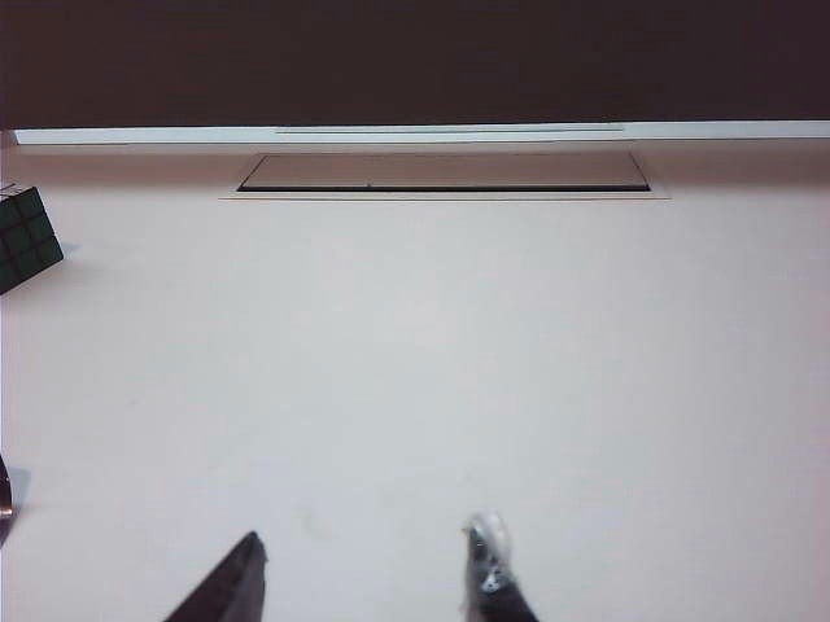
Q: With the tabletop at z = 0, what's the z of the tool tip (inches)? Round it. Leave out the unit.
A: 5
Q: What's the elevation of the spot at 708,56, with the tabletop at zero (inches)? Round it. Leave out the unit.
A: 3
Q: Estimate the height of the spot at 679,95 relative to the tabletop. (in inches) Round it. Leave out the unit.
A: 2
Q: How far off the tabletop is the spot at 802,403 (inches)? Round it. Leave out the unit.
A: 0
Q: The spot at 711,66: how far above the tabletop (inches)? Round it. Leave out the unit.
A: 3
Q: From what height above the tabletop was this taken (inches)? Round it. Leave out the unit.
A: 8
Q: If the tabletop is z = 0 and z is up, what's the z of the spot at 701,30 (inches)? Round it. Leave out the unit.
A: 4
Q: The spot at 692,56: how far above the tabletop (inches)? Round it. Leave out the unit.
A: 3
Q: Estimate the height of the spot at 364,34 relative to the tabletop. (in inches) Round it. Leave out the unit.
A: 4
